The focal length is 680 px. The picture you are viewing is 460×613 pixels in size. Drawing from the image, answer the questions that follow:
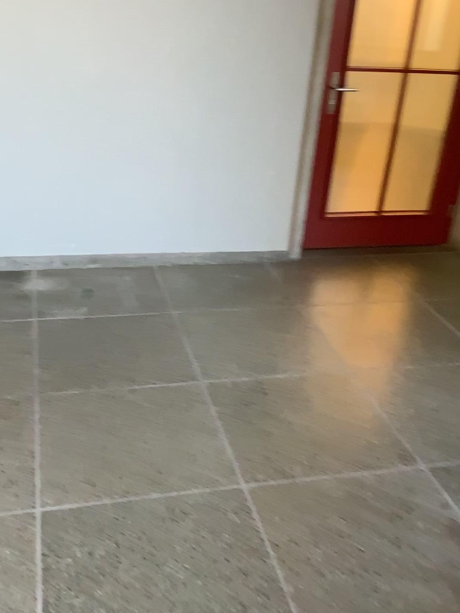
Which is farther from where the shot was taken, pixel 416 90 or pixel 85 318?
pixel 416 90

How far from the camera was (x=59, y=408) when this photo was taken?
2.66 metres

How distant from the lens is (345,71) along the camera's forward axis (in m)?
3.99

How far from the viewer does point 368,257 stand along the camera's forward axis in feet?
14.4

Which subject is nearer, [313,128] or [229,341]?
[229,341]

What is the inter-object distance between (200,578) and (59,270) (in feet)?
7.53

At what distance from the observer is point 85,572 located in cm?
194

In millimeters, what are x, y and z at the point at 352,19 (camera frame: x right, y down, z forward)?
(677, -1593, 3863)

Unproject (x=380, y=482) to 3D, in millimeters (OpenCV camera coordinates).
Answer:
(533, 622, 2406)

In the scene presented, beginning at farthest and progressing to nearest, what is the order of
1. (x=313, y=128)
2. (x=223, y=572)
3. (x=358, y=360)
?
(x=313, y=128) > (x=358, y=360) > (x=223, y=572)

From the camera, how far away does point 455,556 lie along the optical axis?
6.96 ft

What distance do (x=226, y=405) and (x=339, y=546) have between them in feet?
2.71

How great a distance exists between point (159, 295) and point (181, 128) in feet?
3.02

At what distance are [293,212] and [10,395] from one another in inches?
82.0

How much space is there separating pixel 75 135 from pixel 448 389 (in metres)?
2.27

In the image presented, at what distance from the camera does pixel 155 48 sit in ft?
11.6

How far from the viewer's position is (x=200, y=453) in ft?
8.13

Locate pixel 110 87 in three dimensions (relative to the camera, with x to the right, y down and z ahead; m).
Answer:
(-0.62, -1.13, 3.56)

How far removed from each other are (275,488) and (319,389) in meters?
0.70

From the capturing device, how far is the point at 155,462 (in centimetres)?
241

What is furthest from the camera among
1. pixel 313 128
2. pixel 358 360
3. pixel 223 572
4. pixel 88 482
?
pixel 313 128

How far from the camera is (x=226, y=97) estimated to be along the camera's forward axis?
3.73 metres

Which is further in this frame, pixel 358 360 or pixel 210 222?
pixel 210 222
